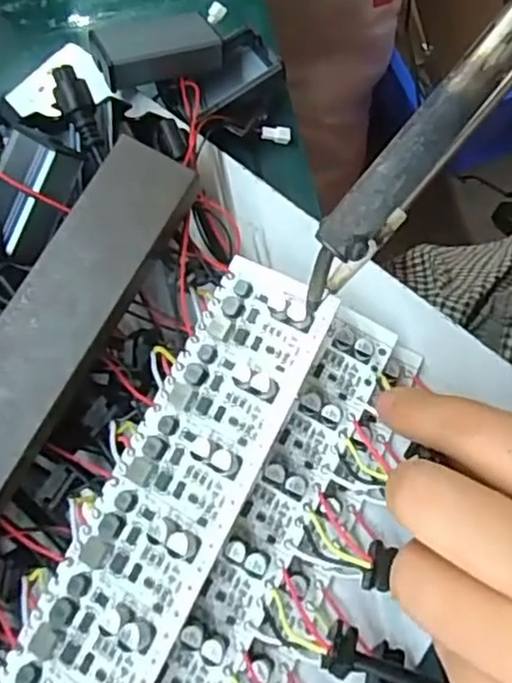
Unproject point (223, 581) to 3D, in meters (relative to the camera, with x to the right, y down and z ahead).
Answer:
(-0.008, 0.067, 0.216)

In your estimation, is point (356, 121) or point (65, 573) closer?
point (65, 573)

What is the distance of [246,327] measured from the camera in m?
0.214

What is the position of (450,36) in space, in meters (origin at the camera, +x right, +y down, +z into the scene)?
(0.327, -0.513, 0.970)

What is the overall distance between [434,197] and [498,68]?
90.9 centimetres

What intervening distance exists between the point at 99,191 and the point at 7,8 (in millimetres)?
186

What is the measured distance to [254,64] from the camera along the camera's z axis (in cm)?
28.7

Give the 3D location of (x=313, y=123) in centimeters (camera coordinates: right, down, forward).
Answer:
(7.4, -28.6, 79.0)

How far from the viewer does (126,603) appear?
0.667ft

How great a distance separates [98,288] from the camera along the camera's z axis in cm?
20.5

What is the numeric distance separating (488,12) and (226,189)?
0.918m

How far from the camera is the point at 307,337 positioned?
0.207m

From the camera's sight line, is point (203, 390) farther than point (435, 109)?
Yes

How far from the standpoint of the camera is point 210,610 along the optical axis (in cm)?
21.4

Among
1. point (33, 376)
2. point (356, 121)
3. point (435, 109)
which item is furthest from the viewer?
point (356, 121)

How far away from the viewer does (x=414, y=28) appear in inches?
37.84

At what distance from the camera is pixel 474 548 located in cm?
15.9

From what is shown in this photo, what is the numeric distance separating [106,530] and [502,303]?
274 millimetres

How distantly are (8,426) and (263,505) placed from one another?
80 mm

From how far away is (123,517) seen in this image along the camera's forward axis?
20.9 centimetres

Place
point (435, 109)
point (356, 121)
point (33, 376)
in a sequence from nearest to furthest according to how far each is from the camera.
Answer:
point (435, 109) → point (33, 376) → point (356, 121)

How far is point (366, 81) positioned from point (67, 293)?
27.48 inches

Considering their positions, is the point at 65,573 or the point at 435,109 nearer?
the point at 435,109
